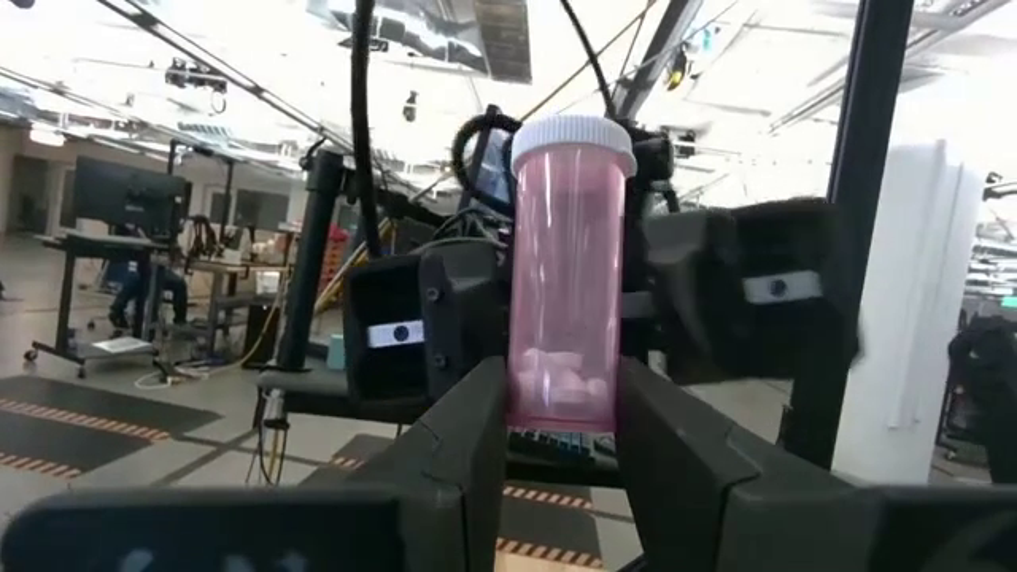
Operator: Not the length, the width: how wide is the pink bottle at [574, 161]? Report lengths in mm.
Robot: 21 millimetres
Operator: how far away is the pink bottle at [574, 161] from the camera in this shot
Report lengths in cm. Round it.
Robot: 10 centimetres
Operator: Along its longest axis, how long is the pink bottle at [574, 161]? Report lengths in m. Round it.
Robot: 0.06 metres
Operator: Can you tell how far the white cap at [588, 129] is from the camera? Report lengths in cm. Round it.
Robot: 10 centimetres
